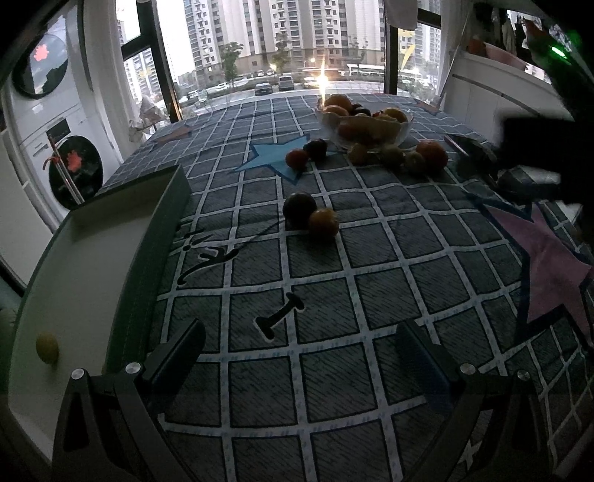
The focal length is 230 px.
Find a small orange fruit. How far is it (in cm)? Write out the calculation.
Position in the image: (324, 222)
Opposite edges: (323, 208), (323, 240)
Apparent span = 240 - 208 = 32 px
Real span: about 2.2 cm
Distance = focal length * real span / apparent span = 230 * 2.2 / 32 = 15.8 cm
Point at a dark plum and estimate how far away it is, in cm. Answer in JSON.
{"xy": [299, 208], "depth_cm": 16.1}
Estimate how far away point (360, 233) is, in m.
0.16
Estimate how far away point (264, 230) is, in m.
0.17
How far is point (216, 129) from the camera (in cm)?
37.6
